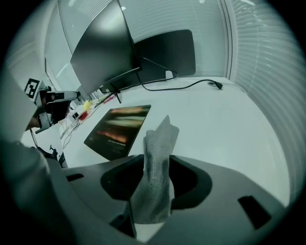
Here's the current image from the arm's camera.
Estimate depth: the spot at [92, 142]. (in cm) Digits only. 20.6
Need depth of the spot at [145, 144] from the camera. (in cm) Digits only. 15.2
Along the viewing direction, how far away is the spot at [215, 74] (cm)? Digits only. 31.2
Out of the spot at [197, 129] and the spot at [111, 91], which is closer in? spot at [197, 129]
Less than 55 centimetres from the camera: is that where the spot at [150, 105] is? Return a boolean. True
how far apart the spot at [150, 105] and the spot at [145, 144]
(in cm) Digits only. 14.3
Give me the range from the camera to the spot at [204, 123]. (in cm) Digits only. 14.7
